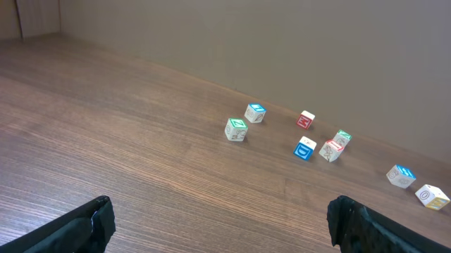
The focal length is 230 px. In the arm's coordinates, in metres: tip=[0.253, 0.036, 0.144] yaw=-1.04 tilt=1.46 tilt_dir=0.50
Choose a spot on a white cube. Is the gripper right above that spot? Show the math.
White cube: pixel (235, 130)
Where the gripper would land: below the image
Offset right in the image ≈ 0.059 m
Offset up in the image ≈ 0.284 m
Image right, in the arm's axes = (cos(yaw), sin(yaw)) = (cos(-1.04), sin(-1.04)) = (0.506, -0.862)
Image up, in the arm's axes = (-sin(yaw), cos(yaw)) = (0.862, 0.506)
Move = offset right × image right + offset up × image up = 0.059 × (0.506, -0.862) + 0.284 × (0.862, 0.506) = (0.275, 0.093) m
Goal = tip + move = (0.253, 0.036) + (0.275, 0.093) = (0.528, 0.129) m
Distance to move = √(0.275² + 0.093²) = 0.290 m
Lined up (within 0.02 m)? 0.290 ≥ 0.02, so no
